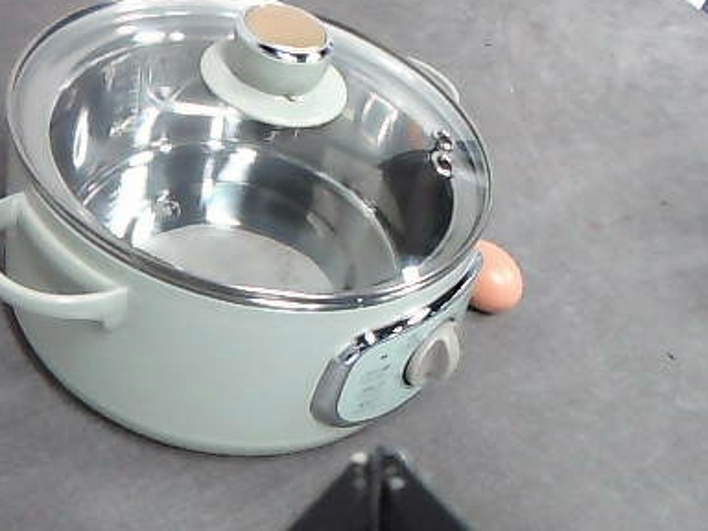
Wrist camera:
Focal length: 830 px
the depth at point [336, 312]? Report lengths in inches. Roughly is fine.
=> about 14 in
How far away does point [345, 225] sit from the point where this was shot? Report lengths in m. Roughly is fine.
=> about 0.53 m
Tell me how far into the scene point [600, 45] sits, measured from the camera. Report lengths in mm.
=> about 907 mm
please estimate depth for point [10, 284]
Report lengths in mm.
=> about 340 mm
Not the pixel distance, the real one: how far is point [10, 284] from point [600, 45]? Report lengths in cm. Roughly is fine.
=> about 74 cm
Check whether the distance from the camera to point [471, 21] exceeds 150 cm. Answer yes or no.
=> no
